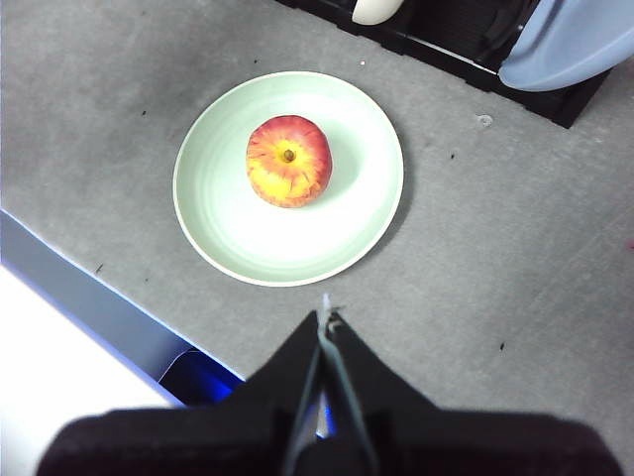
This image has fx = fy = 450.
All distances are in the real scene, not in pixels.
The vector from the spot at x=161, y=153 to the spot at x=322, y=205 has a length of 16.7 centimeters.
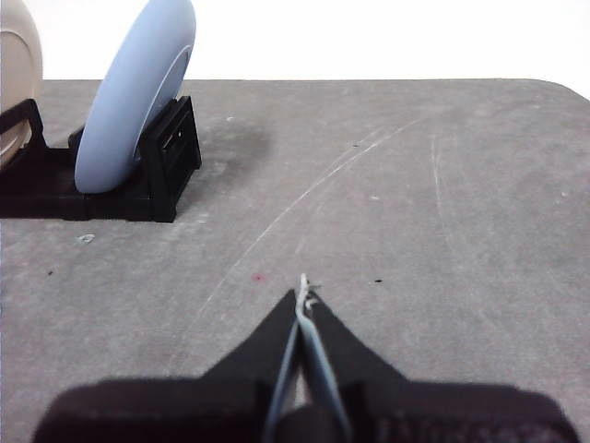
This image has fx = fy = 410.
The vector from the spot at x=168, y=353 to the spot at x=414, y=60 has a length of 63.7 centimeters.
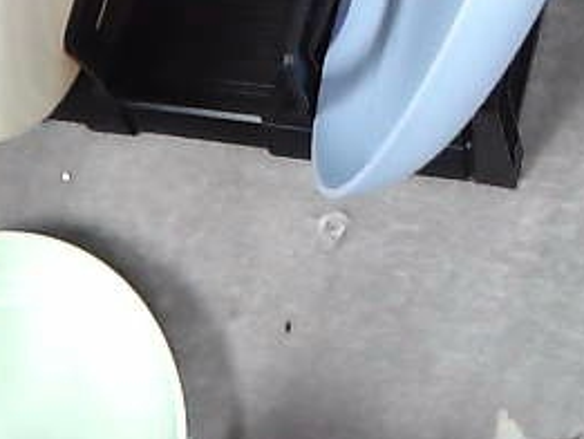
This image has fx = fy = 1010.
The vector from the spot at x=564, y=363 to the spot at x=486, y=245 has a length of 5.2 centimeters.
